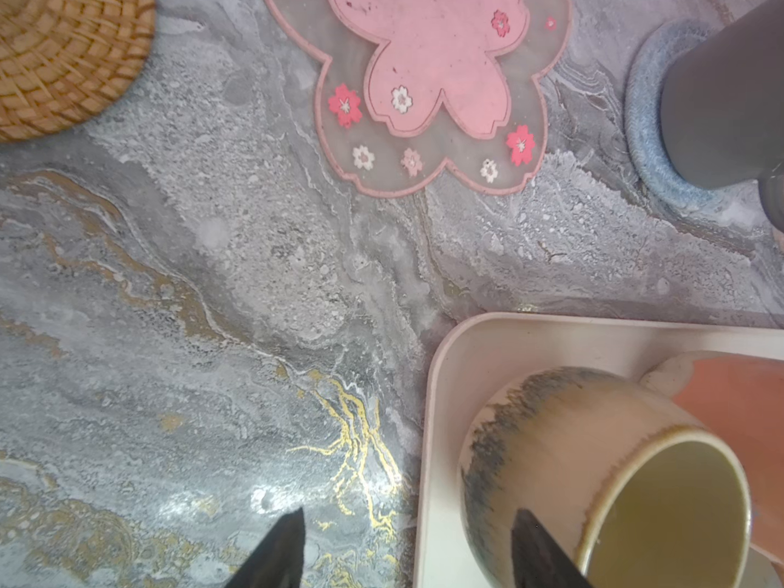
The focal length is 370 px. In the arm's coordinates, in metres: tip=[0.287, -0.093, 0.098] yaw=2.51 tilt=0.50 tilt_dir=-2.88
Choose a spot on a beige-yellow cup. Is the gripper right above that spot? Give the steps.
Beige-yellow cup: pixel (582, 447)
Going straight down, the gripper lands at: (344, 417)
Gap right in the picture: about 0.066 m
Gap up in the picture: about 0.008 m, after correcting for the viewing angle (in raw pixels, the point is below the landing spot)
Picture right, in the arm's axes = (cos(yaw), sin(yaw)) = (cos(2.51), sin(2.51)) = (-0.807, 0.590)
Picture up, in the arm's axes = (-sin(yaw), cos(yaw)) = (-0.590, -0.807)
Move = gap right * picture right + gap up * picture up = 0.066 * (-0.807, 0.590) + 0.008 * (-0.590, -0.807) = (-0.058, 0.032) m
Target = tip + move = (0.287, -0.093) + (-0.058, 0.032) = (0.229, -0.061) m
Length of the move = sqrt((-0.058)^2 + 0.032^2) = 0.066 m
Lined up (within 0.02 m)? 0.066 >= 0.02, so no
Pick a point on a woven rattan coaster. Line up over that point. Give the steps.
Woven rattan coaster: pixel (1, 68)
Going straight down, the gripper lands at: (344, 417)
Gap right in the picture: about -0.114 m
Gap up in the picture: about 0.129 m
Picture right, in the arm's axes = (cos(yaw), sin(yaw)) = (cos(2.51), sin(2.51)) = (-0.807, 0.590)
Picture up, in the arm's axes = (-sin(yaw), cos(yaw)) = (-0.590, -0.807)
Move = gap right * picture right + gap up * picture up = -0.114 * (-0.807, 0.590) + 0.129 * (-0.590, -0.807) = (0.016, -0.171) m
Target = tip + move = (0.287, -0.093) + (0.016, -0.171) = (0.303, -0.264) m
Length of the move = sqrt(0.016^2 + (-0.171)^2) = 0.172 m
Lined up to begin with (within 0.02 m)? 0.172 >= 0.02, so no
